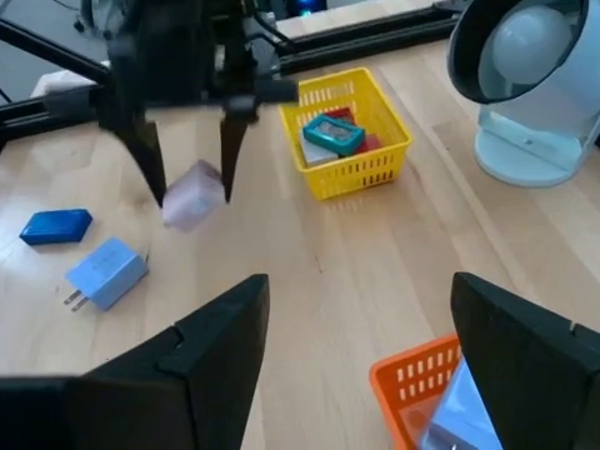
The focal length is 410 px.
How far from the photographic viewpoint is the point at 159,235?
429 millimetres

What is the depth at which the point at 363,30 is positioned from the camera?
24.15 inches

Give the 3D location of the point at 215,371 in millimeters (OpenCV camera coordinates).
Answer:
(-14, 25, 70)

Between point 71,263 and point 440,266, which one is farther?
point 71,263

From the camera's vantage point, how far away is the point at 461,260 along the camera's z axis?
0.344m

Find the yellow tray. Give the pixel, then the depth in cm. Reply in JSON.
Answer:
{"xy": [358, 173], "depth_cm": 39.1}

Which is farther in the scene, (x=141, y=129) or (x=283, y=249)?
(x=283, y=249)

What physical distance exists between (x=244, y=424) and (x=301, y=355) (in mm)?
238

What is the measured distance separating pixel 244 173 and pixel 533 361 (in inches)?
16.66

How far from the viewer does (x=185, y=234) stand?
1.392 ft

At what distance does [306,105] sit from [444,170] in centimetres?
17.9

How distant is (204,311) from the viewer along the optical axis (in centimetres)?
8.2

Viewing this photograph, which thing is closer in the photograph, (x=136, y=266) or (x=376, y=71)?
(x=136, y=266)

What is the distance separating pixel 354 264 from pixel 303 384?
11.3 centimetres

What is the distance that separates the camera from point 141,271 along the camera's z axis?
1.287 ft

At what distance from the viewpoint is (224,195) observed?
33.4cm

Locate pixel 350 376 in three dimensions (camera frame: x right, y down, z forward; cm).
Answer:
(3.8, 11.3, 29.9)

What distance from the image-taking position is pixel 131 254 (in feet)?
1.256
